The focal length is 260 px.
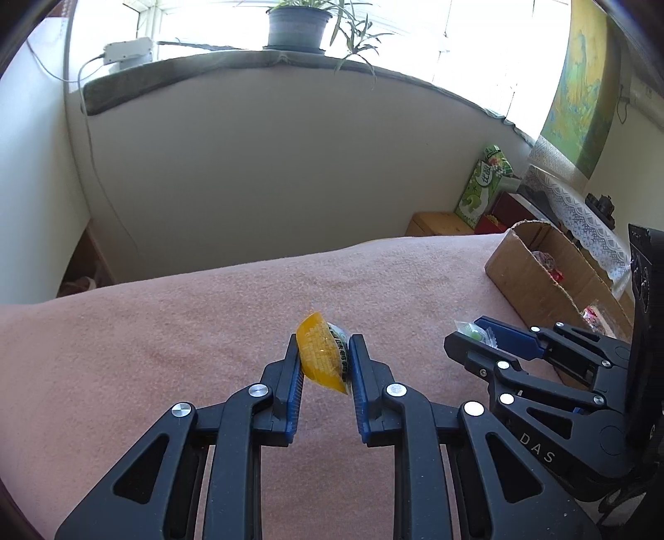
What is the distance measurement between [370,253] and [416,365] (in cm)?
11.6

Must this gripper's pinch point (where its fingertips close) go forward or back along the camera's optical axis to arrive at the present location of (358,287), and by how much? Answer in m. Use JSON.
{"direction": "forward", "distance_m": 0.079}

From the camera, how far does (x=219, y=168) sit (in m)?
0.484

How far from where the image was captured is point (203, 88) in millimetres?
346

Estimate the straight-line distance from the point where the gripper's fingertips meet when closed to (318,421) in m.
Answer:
0.050

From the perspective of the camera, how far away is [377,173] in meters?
0.656

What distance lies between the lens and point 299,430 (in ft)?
0.415

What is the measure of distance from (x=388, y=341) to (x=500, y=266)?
15.7 cm

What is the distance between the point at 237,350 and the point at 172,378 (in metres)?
0.049

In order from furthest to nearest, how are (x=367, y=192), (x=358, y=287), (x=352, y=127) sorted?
1. (x=367, y=192)
2. (x=352, y=127)
3. (x=358, y=287)

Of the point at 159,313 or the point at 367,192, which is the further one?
the point at 367,192

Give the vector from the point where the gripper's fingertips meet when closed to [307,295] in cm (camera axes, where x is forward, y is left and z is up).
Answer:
(6.4, 1.5, 2.0)

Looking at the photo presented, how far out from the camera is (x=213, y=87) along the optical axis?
35.4cm

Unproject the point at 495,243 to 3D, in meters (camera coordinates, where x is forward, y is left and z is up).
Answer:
(0.301, -0.236, 0.046)

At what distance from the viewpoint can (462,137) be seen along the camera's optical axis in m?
0.647

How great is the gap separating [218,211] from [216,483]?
60.4 centimetres

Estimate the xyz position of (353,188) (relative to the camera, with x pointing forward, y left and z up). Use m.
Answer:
(0.667, -0.072, 0.238)

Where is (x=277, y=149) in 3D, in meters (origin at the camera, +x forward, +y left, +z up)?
(0.506, 0.111, 0.279)

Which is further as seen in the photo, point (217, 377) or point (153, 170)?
point (153, 170)

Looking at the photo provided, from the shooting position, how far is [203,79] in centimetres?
33.3

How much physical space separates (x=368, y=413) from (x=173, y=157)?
1.842 ft

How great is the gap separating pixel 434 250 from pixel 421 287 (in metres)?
0.061

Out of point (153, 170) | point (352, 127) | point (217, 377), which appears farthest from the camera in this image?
point (352, 127)

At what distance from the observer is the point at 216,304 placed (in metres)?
0.175

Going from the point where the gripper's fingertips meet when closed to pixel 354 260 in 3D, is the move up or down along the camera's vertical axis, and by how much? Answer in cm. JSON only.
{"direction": "up", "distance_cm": 4.9}

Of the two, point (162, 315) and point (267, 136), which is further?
point (267, 136)

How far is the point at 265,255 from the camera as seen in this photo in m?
0.719
